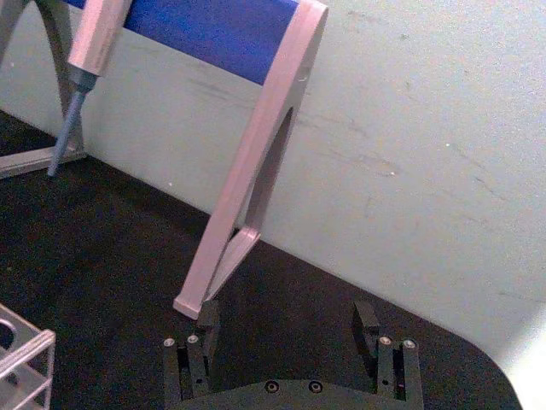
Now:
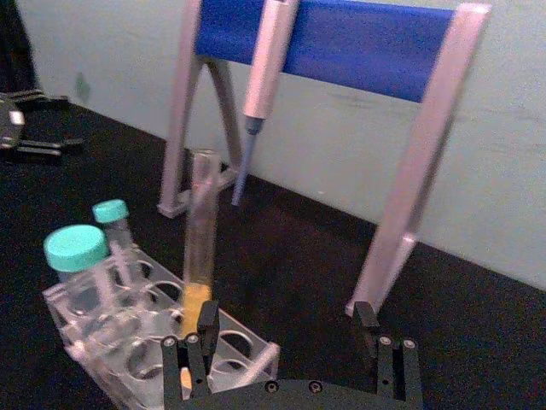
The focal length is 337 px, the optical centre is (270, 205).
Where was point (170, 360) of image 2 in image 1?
on the gripper
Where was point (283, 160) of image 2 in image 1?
[130, 144]
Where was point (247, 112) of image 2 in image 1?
[75, 62]
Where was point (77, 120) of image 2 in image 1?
out of view
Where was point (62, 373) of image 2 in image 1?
out of view
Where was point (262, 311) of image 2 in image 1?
[66, 305]
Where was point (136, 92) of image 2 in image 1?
out of view
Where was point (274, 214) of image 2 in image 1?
[109, 201]
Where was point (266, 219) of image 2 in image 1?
[98, 204]
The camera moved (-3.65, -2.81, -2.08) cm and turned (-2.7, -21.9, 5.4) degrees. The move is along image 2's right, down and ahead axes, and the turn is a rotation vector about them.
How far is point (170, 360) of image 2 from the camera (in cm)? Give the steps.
Same point in image 1: it moves with the camera, so can't triangulate
Depth: about 13.0 cm
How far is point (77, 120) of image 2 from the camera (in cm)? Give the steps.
Same point in image 1: out of view, so can't triangulate
Depth: about 72.1 cm
